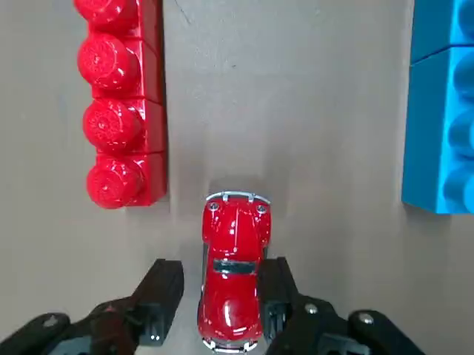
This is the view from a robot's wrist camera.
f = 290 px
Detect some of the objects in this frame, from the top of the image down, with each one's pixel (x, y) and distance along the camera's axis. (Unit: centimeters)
red toy block: [141, 19], 15.5 cm
blue toy block: [439, 25], 16.4 cm
red toy block: [114, 67], 14.0 cm
red toy block: [114, 126], 14.5 cm
blue toy block: [438, 177], 16.5 cm
red toy block: [114, 183], 14.8 cm
red toy car: [237, 225], 17.4 cm

